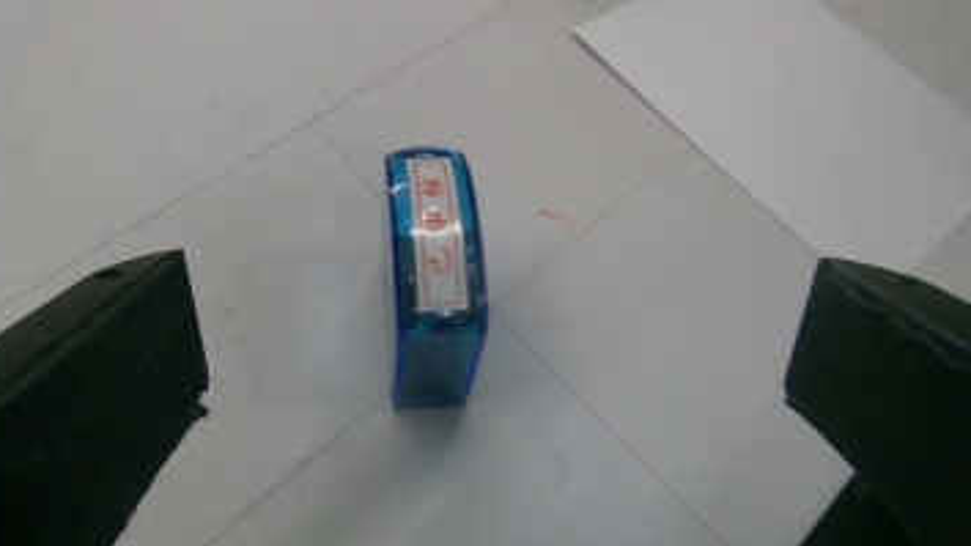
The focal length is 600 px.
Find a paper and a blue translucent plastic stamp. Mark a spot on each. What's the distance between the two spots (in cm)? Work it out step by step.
Paper: pixel (857, 155), depth ≈ 22.1 cm
Blue translucent plastic stamp: pixel (437, 248), depth ≈ 12.4 cm
Offset in the image plane ≈ 16.2 cm
Depth offset = 22.1 - 12.4 = 9.7 cm
Straight-line distance = √(offset in the image plane² + depth offset²) = √(16.2² + 9.7²) = 18.9 cm
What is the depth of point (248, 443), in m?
0.16
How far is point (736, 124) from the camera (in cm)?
22.1
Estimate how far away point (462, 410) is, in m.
0.17
